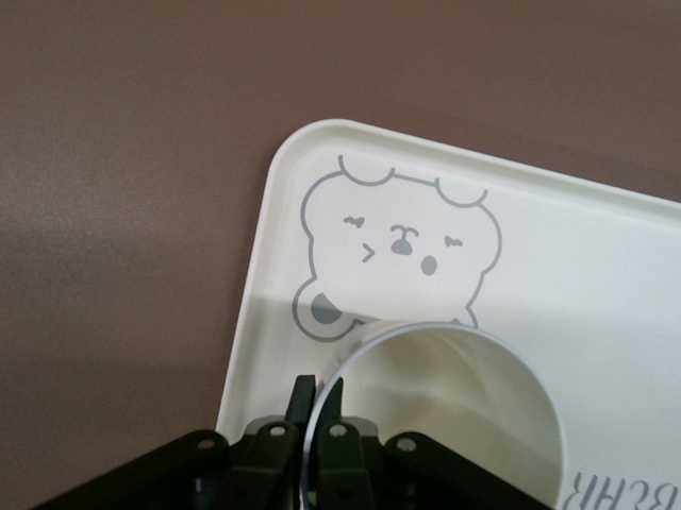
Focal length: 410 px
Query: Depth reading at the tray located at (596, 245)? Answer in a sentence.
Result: The tray located at (596, 245) lies at roughly 22.1 cm from the camera.
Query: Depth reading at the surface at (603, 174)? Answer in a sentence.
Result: The surface at (603, 174) lies at roughly 22.5 cm from the camera.
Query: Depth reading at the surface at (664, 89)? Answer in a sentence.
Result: The surface at (664, 89) lies at roughly 23.3 cm from the camera.
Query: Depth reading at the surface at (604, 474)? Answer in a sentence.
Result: The surface at (604, 474) lies at roughly 21.6 cm from the camera.
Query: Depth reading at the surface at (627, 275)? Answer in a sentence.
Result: The surface at (627, 275) lies at roughly 22.3 cm from the camera.
